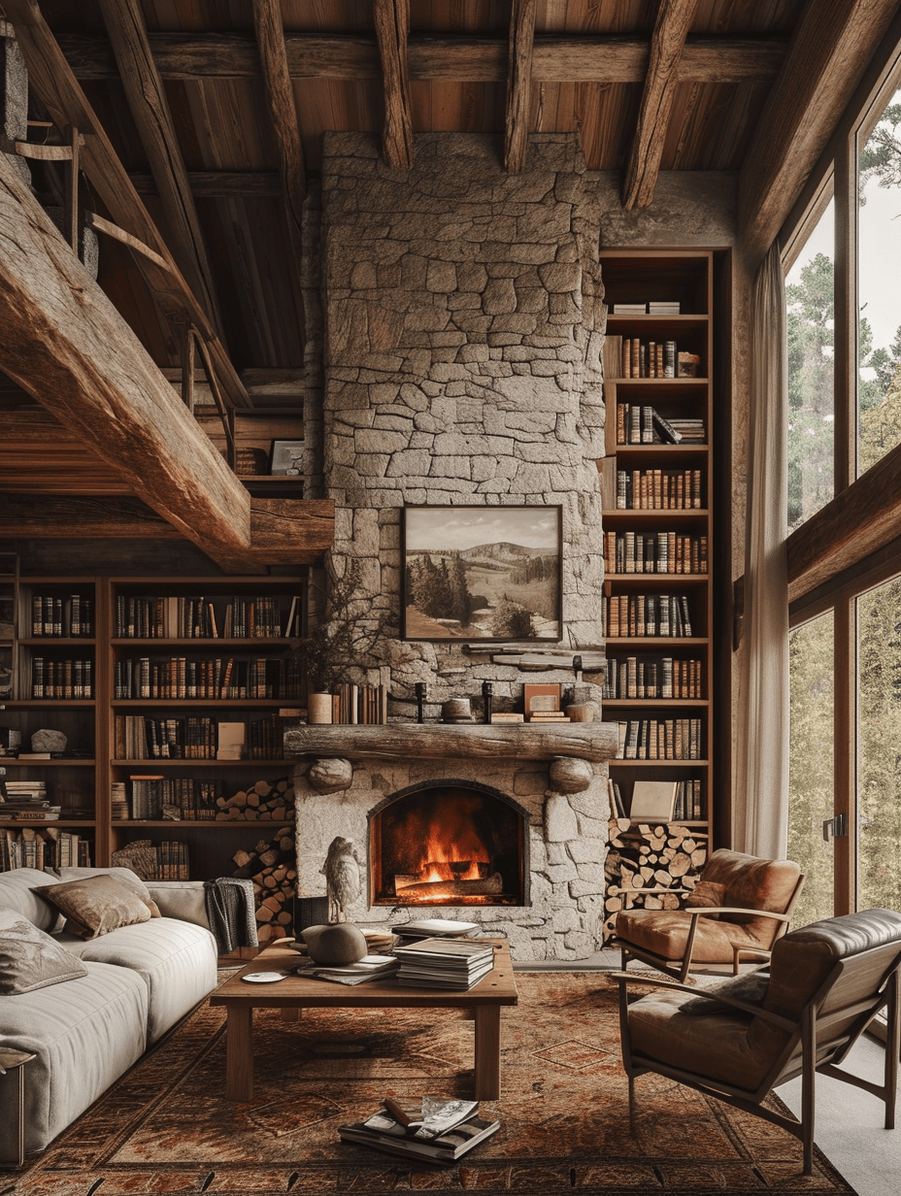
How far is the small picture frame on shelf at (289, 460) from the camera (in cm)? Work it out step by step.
Endpoints: (287, 440), (287, 475)
Actual size ≈ 24.2 cm
Apparent size = 475 - 440 = 35 px
Focal length ≈ 1040 px
Distance = focal length · actual size / apparent size = 1040 · 24.2 / 35 = 719.1 cm
